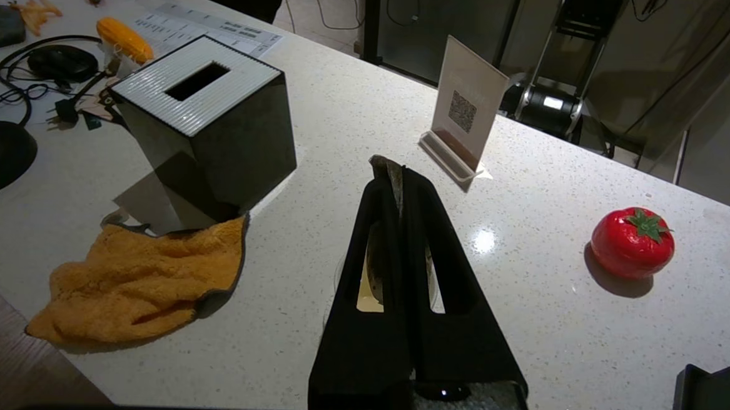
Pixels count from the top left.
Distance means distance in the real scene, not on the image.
Query: Distance, the spot at pixel (55, 15) to the spot at pixel (221, 233)? Answer in a sentence.
Result: I'd say 28.9in.
Query: Is the distance from the camera to the spot at pixel (55, 15) smaller than the distance from the camera to the spot at pixel (221, 233)? Reply YES or NO.
Result: NO
Query: Range to the spot at pixel (260, 79)? Tell me briefly.
Result: Roughly 17.4in.
Query: From the camera's viewpoint, is the spot at pixel (637, 216) closer in than the spot at pixel (19, 224)? Reply YES or NO.
Result: YES
